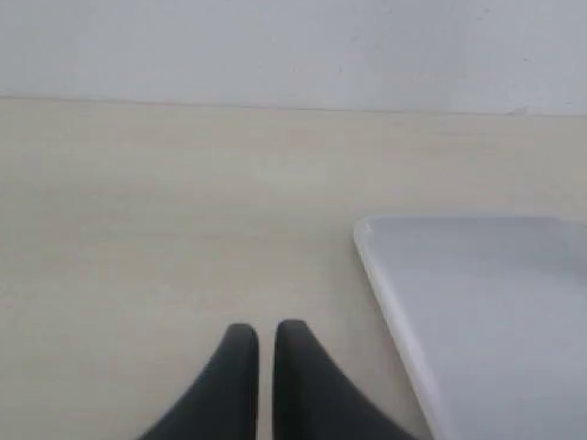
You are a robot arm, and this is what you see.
State the lateral offset of the white tray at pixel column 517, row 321 with respect to the gripper tips. Roughly is fine. Use a full sentence. Answer: Measured left/right from the fingertips, the white tray sits 17 centimetres right.
Forward gap along the gripper's axis between gripper tips and the white tray? Roughly is fine. Use a full sentence. Answer: The forward distance from the fingertips along the gripper's pointing direction to the white tray is 25 centimetres.
